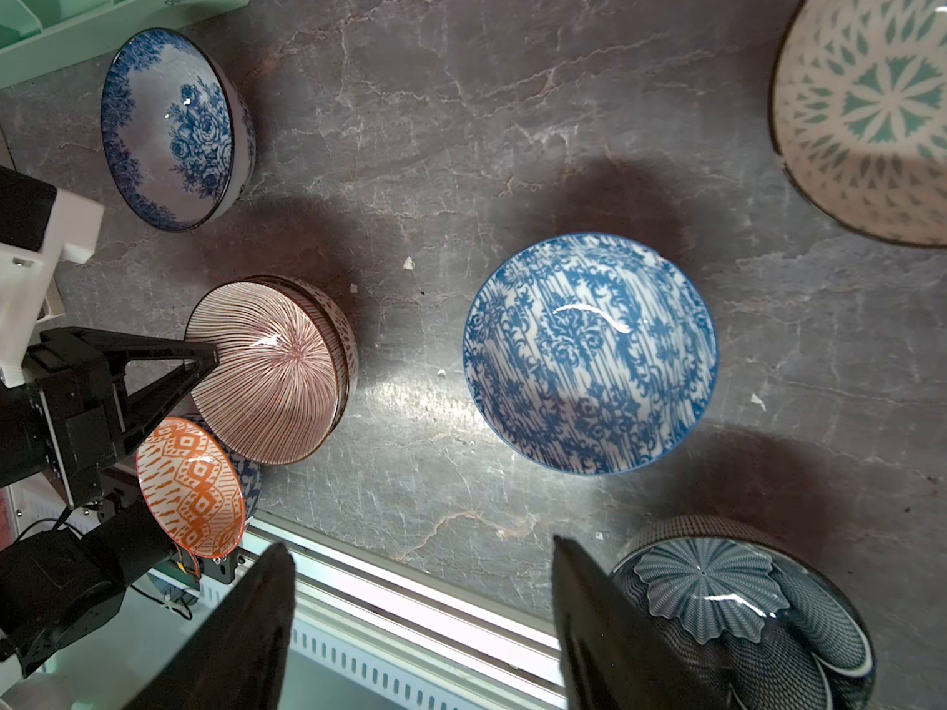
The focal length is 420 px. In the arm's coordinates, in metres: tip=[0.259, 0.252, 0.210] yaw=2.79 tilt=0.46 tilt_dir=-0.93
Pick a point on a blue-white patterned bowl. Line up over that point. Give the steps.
Blue-white patterned bowl: at (588, 349)
Going straight down, the gripper lands at: (533, 353)
Error right in the image ≈ 0.031 m
Error up in the image ≈ 0.004 m
Image right, in the arm's axes = (cos(yaw), sin(yaw)) = (cos(2.79), sin(2.79)) = (-0.939, 0.344)
Image up, in the arm's axes = (-sin(yaw), cos(yaw)) = (-0.344, -0.939)
Move = error right · image right + error up · image up = 0.031 · (-0.939, 0.344) + 0.004 · (-0.344, -0.939) = (-0.030, 0.007) m
New position = tip + move = (0.259, 0.252) + (-0.030, 0.007) = (0.229, 0.259) m
Length of the move = √((-0.030)² + 0.007²) = 0.031 m
Lined up before moving (within 0.02 m)? 0.031 ≥ 0.02, so no
